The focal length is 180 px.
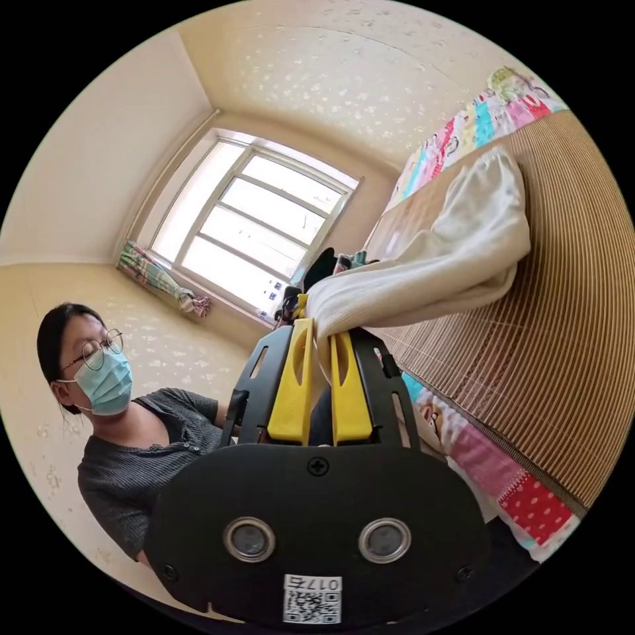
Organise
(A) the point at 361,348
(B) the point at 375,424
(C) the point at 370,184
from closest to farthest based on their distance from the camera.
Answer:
1. (B) the point at 375,424
2. (A) the point at 361,348
3. (C) the point at 370,184

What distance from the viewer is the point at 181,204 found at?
5.498ft

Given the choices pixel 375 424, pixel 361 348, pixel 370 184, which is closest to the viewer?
pixel 375 424

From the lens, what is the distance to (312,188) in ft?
5.37

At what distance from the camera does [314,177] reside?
160.4cm

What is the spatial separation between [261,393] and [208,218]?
2.34 m

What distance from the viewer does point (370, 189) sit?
4.914 feet

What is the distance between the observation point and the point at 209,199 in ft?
5.34

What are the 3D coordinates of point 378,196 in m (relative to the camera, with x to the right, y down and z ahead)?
(0.600, -1.260, 1.503)

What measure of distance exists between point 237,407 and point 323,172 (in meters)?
2.21

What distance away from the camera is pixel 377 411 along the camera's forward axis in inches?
2.57

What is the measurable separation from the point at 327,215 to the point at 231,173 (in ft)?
4.22

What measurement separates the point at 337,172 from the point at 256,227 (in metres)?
1.00

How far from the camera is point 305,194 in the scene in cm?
164.3

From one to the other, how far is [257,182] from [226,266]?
0.99 m

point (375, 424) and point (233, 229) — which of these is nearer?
point (375, 424)

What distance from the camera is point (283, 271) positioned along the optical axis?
1.71 meters

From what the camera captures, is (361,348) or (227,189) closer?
(361,348)

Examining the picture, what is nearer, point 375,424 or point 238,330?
point 375,424

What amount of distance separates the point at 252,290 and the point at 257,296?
0.08 m

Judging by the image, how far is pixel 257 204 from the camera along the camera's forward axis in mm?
1638

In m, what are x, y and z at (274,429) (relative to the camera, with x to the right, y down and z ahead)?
(-0.015, 0.038, 0.060)

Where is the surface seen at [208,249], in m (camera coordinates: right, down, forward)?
(-1.165, -0.822, 1.696)
